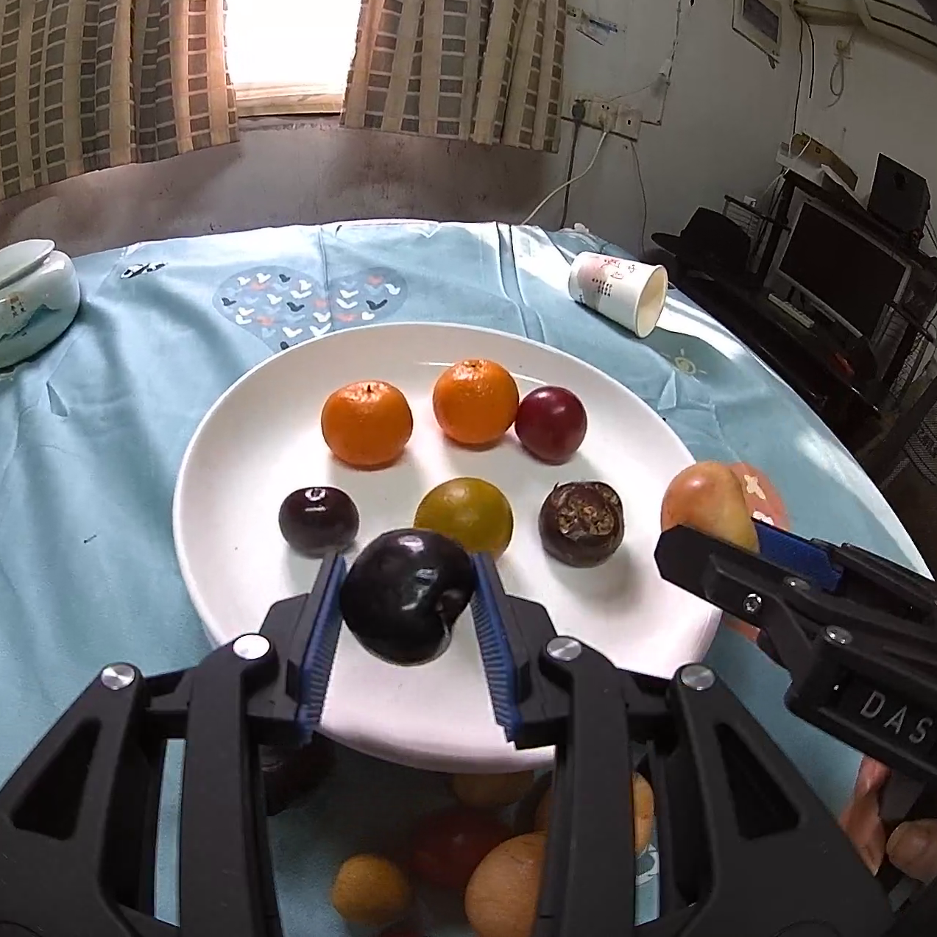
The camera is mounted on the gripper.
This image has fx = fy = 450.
Query: In terms of depth, which comes first from the camera: the paper cup or the large dark fruit @ (403,592)?
Result: the large dark fruit
Query: Planning a pinch grasp on the dark round fruit @ (317,520): how wide is it in mm?
Result: 33 millimetres
Query: How wide is the large dark fruit @ (403,592) where the fingers would close on it in mm?
Result: 29 millimetres
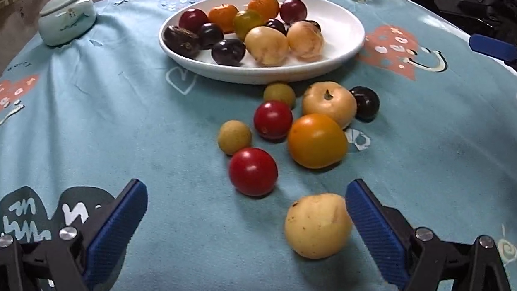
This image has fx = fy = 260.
Query: In terms of depth, which comes first from the camera: the red tomato @ (253,168) or the dark wrinkled fruit @ (184,43)?
Result: the red tomato
Query: Planning a pinch grasp on the red tomato @ (253,168): how wide is it in mm?
Result: 31 millimetres
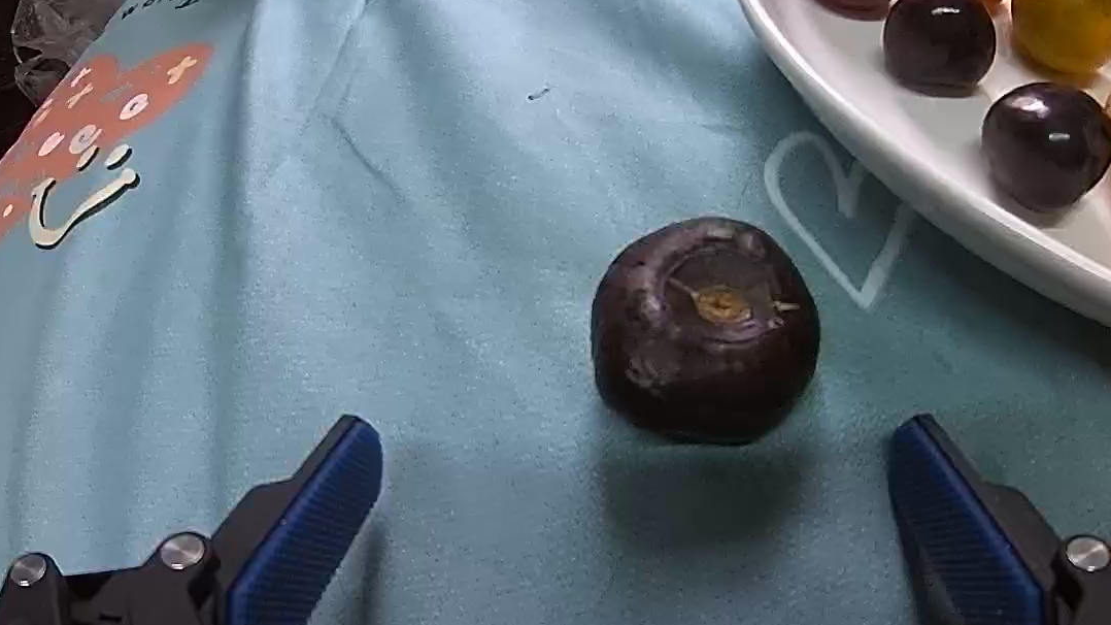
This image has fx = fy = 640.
Query: In terms of depth, which comes first from the camera: the white plate or the dark wrinkled fruit @ (704,313)?
Result: the dark wrinkled fruit
Query: Planning a pinch grasp on the dark wrinkled fruit @ (704,313): how wide is it in mm?
Result: 43 millimetres
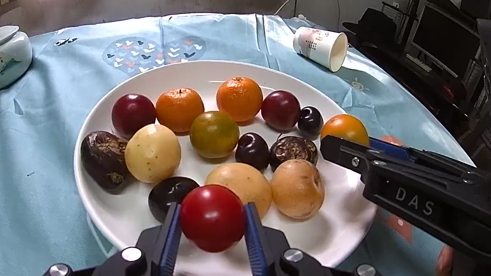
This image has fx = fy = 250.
Query: In terms of depth, which comes first from the camera: the paper cup or the white oval plate?
Result: the white oval plate
